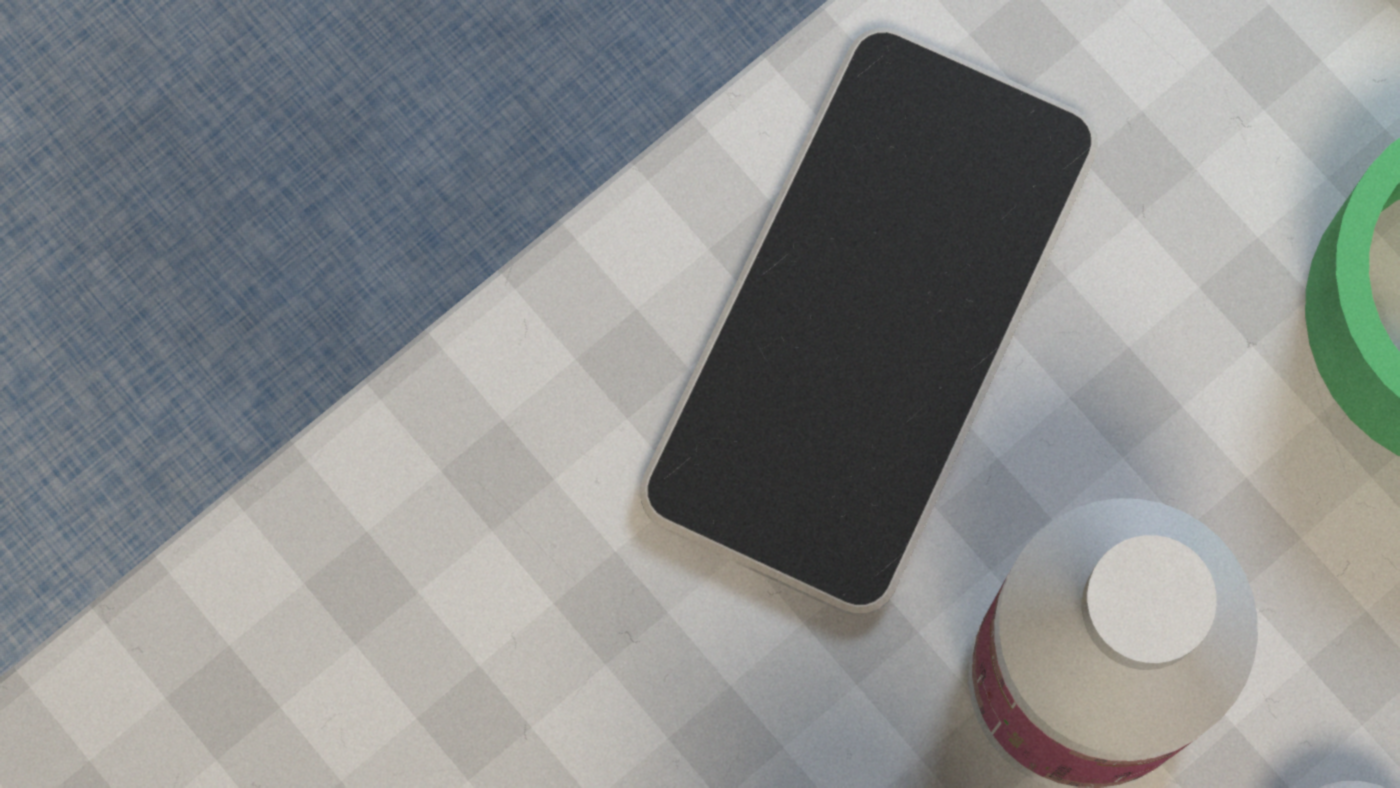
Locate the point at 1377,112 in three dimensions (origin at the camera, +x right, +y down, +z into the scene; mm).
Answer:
(194, -80, 945)

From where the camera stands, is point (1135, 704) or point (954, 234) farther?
point (954, 234)

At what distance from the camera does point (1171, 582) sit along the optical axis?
76.9 cm

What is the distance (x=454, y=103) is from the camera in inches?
71.19

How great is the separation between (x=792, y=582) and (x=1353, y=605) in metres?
0.156

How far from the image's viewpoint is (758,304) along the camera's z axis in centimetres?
92.6

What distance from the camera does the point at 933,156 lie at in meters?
0.935

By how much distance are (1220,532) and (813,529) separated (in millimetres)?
114

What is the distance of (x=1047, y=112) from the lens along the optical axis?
3.075 feet

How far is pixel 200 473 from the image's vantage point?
1.766 m

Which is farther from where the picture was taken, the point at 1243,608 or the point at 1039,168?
the point at 1039,168

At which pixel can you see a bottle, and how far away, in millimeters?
(1112, 644), 766 millimeters

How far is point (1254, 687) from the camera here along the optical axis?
2.990 ft

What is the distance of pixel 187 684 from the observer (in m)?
0.913

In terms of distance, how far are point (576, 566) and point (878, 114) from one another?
0.154 meters

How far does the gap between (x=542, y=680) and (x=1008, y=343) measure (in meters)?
0.160

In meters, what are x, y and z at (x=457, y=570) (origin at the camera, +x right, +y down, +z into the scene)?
(-0.067, 0.049, 0.919)
